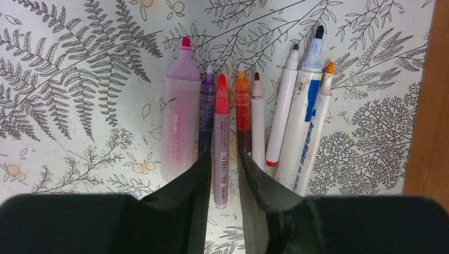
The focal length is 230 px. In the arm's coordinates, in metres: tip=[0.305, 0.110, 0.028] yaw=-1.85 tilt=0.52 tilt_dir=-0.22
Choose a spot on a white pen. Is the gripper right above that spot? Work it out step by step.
White pen: at (290, 71)
Going straight down, the gripper lands at: (226, 148)
Error right in the picture ≈ 0.042 m
Error up in the picture ≈ 0.054 m
Picture right, in the arm's axes = (cos(yaw), sin(yaw)) = (cos(-1.85), sin(-1.85)) = (-0.276, -0.961)
Picture up, in the arm's axes = (-sin(yaw), cos(yaw)) = (0.961, -0.276)
Move = error right * picture right + error up * picture up = 0.042 * (-0.276, -0.961) + 0.054 * (0.961, -0.276) = (0.040, -0.055) m
Goal = tip + move = (0.305, 0.110) + (0.040, -0.055) = (0.345, 0.055) m
Distance to move = sqrt(0.040^2 + (-0.055)^2) = 0.068 m
Lined up (within 0.02 m)? 0.068 >= 0.02, so no
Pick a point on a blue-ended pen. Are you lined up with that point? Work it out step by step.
Blue-ended pen: at (208, 87)
Going straight down, the gripper lands at: (226, 148)
Error right in the picture ≈ -0.011 m
Error up in the picture ≈ 0.044 m
Picture right, in the arm's axes = (cos(yaw), sin(yaw)) = (cos(-1.85), sin(-1.85)) = (-0.276, -0.961)
Picture up, in the arm's axes = (-sin(yaw), cos(yaw)) = (0.961, -0.276)
Move = error right * picture right + error up * picture up = -0.011 * (-0.276, -0.961) + 0.044 * (0.961, -0.276) = (0.045, -0.002) m
Goal = tip + move = (0.305, 0.110) + (0.045, -0.002) = (0.350, 0.108) m
Distance to move = sqrt(0.045^2 + (-0.002)^2) = 0.045 m
Lined up (within 0.02 m)? 0.045 >= 0.02, so no
